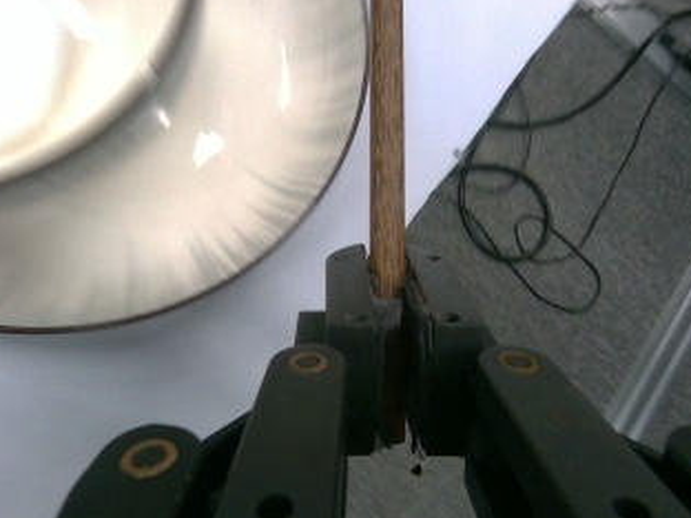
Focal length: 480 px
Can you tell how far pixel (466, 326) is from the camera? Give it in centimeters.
7.7 cm.
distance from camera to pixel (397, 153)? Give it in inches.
Roughly 3.9 in.
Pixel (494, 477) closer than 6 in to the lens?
Yes.
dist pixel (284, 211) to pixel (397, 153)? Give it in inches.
Estimated: 2.4 in.
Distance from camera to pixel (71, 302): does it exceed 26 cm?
No.
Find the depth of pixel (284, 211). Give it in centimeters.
Depth: 15.2 cm.
